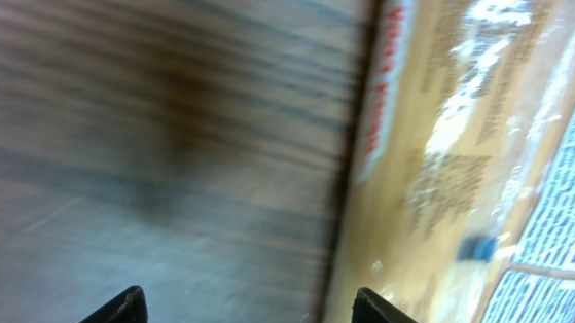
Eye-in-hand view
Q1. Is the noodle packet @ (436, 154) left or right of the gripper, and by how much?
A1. Right 0.068m

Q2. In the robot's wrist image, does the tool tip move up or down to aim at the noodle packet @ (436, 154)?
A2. Up

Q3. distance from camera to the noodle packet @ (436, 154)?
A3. 0.120m

